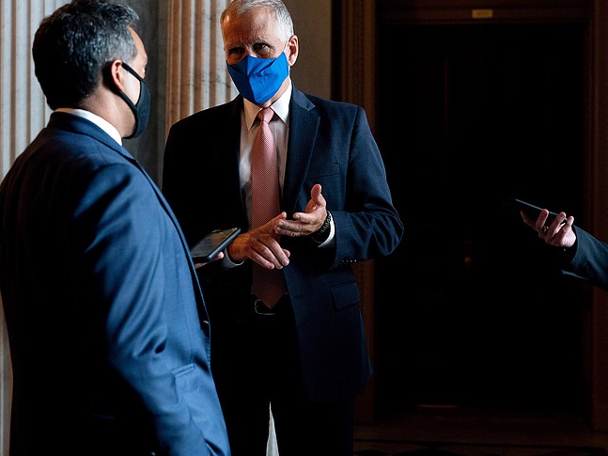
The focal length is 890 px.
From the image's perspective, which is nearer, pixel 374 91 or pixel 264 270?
pixel 264 270

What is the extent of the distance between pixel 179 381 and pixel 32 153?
51 centimetres

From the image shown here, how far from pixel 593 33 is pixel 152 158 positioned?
3358mm

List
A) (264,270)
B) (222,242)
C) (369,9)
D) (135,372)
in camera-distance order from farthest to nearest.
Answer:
(369,9)
(264,270)
(222,242)
(135,372)

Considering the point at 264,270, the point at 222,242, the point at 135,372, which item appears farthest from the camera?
the point at 264,270

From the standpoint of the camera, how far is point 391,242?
8.69 feet

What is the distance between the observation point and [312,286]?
99.6 inches

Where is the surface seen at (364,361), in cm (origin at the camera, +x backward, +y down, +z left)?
(-263, 39, -18)

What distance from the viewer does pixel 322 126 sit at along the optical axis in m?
2.64

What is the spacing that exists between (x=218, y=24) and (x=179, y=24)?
162 millimetres

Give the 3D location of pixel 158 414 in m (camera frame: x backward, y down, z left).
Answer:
(-1.58, 0.33, 0.26)

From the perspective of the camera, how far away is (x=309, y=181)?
8.45ft

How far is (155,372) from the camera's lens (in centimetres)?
158

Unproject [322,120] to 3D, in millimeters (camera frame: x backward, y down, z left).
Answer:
(-2659, -318, -56)

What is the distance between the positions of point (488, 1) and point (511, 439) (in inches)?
122

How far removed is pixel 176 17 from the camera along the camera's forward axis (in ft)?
12.4

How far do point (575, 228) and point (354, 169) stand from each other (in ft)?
2.17

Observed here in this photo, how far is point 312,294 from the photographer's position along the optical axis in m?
2.52

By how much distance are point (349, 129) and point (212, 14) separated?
4.39 feet

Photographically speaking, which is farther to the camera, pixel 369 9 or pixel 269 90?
pixel 369 9

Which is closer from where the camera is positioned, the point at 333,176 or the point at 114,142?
the point at 114,142

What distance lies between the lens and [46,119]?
3858 millimetres

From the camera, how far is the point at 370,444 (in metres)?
5.64
